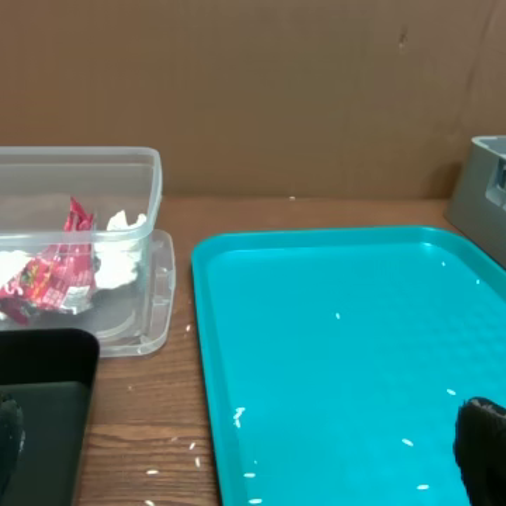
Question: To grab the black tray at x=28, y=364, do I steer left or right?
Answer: Left.

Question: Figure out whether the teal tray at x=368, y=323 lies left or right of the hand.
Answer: Right!

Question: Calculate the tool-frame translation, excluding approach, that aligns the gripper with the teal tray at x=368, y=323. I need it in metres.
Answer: The alignment correction needed for the teal tray at x=368, y=323 in the gripper frame is 0.110 metres to the right and 0.153 metres down.

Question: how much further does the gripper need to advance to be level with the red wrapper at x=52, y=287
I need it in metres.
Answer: Approximately 0.215 metres.

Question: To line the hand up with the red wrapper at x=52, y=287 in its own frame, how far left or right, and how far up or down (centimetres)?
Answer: You'd move 13.6 centimetres to the left and 9.5 centimetres down.

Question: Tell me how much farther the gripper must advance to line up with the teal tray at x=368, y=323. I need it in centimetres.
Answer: Around 25.4 centimetres to go.

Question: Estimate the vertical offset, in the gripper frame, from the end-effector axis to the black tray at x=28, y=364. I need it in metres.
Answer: The TCP, moving up or down in the gripper's own frame to center on the black tray at x=28, y=364, needs to go 0.132 metres down.

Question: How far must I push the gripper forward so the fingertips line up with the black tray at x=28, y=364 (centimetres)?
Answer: It's 17.4 centimetres.

